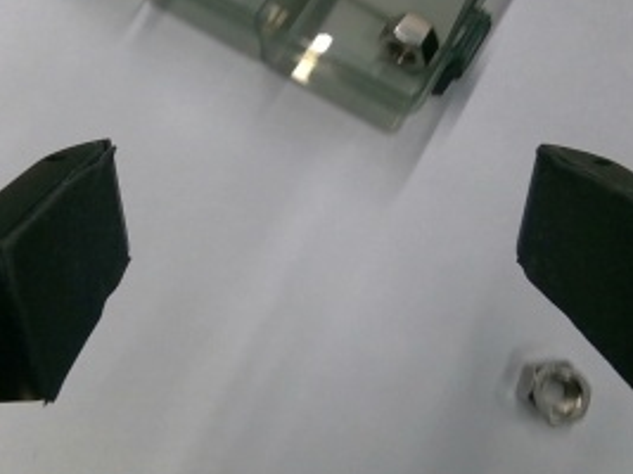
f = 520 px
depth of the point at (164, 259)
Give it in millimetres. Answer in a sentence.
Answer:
The point at (164, 259) is at a depth of 206 mm.
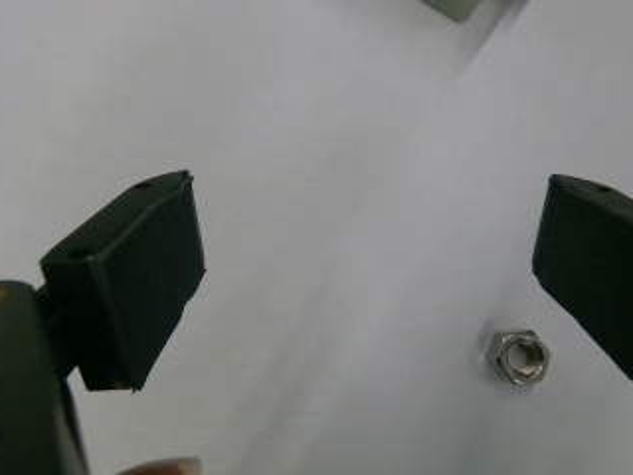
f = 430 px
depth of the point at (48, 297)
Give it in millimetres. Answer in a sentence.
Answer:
The point at (48, 297) is at a depth of 72 mm.
